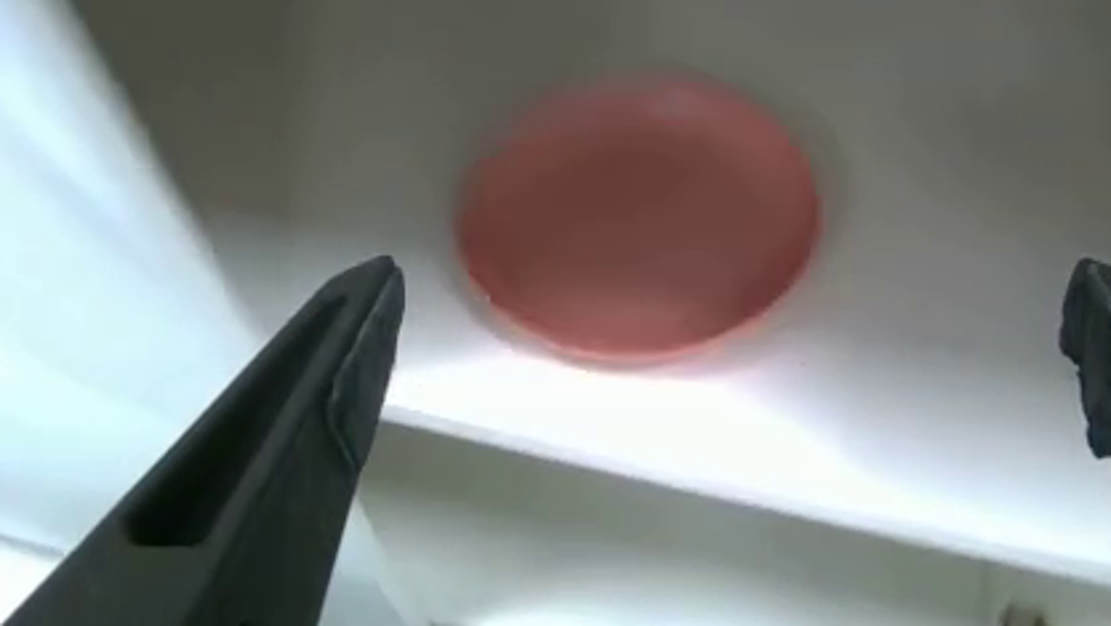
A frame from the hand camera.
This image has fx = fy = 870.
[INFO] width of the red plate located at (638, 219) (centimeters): 17
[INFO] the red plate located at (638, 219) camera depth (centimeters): 41
